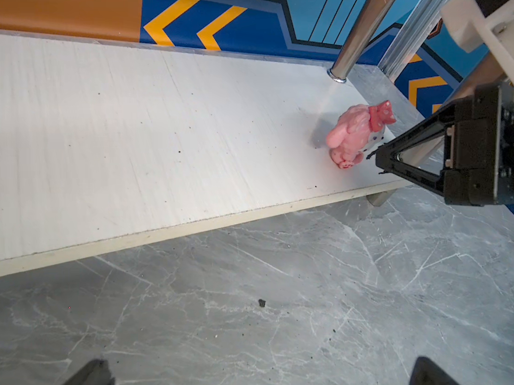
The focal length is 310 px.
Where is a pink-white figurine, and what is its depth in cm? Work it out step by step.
Position in the image: (361, 121)
Opposite edges: (342, 114), (369, 139)
Size in the image = √((369 − 342)² + (139 − 114)²) = 37 px
Actual size ≈ 3.3 cm
Depth = focal length × actual size / size in the image = 310 × 3.3 / 37 = 27.6 cm
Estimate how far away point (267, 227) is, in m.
0.327
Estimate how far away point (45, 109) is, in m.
0.229
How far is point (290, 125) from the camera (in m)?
0.334
